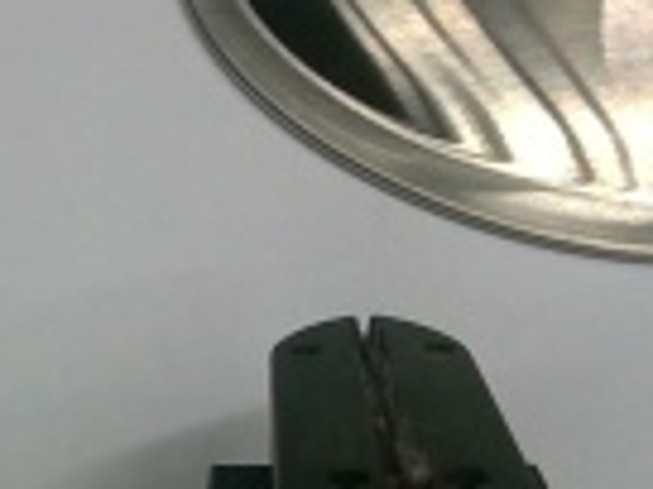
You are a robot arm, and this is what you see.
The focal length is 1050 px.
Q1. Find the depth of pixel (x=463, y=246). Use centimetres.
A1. 15.0 centimetres

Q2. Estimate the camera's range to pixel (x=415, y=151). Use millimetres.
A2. 157 millimetres

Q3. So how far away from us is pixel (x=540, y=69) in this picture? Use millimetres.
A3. 171 millimetres

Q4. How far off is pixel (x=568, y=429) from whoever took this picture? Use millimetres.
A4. 131 millimetres

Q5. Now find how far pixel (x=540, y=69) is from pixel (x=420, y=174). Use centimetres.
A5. 3.1 centimetres

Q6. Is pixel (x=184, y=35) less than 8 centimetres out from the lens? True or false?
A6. False

